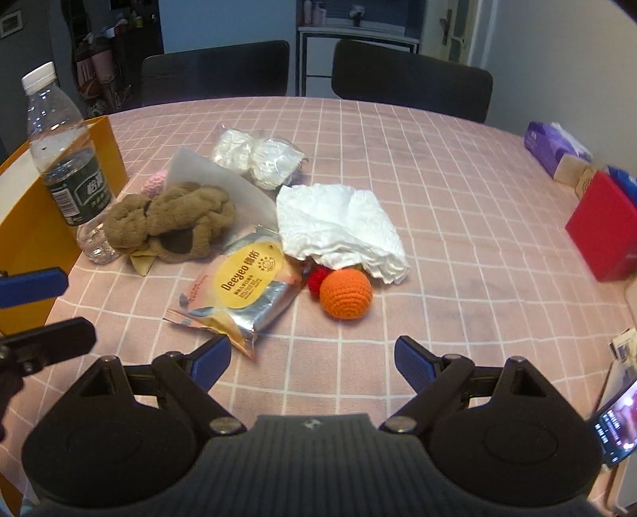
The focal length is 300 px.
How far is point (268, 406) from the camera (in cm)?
20.0
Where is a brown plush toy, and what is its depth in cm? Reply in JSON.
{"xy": [171, 222], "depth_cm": 24.8}
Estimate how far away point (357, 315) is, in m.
0.23
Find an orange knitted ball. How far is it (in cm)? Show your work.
Location: (345, 293)
Opposite edges: (318, 299), (372, 290)
Apparent span = √((372 - 318)² + (299 - 290)²) = 55 px
True span ≈ 4.3 cm
Distance = focal length · true span / apparent span = 300 · 4.3 / 55 = 23.5 cm
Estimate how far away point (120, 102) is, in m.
2.08
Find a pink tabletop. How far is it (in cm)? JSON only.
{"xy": [458, 191], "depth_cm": 38.2}
